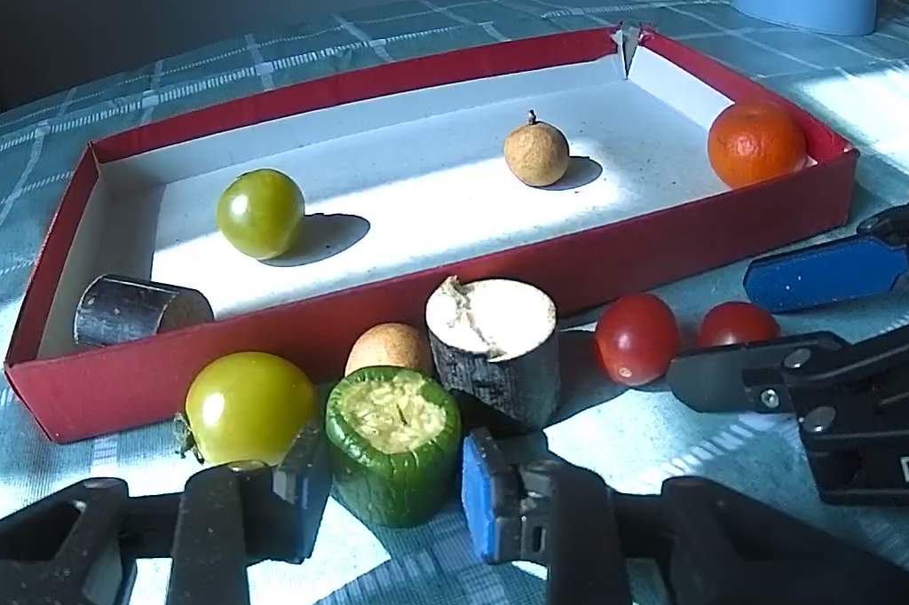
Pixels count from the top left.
| estimated width of the green tomato at (264, 208) (m) | 0.033 |
| distant one of the green cucumber chunk at (391, 425), the green tomato at (264, 208) | green tomato |
